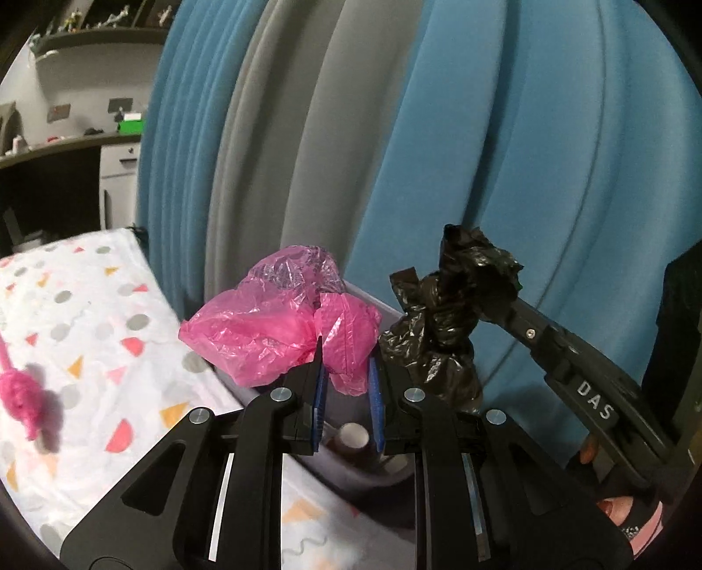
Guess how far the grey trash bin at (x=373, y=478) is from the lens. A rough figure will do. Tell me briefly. Estimated at 6 inches.
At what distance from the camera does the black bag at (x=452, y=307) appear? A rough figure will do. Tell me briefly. Around 6 inches.
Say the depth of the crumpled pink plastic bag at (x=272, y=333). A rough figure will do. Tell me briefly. I'd say 5 inches.
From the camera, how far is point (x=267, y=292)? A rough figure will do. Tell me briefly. Depth: 5 inches.
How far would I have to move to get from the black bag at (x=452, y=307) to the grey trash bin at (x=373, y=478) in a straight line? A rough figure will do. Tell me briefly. Approximately 5 inches.
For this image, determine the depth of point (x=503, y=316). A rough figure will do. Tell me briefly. The depth is 5 inches.
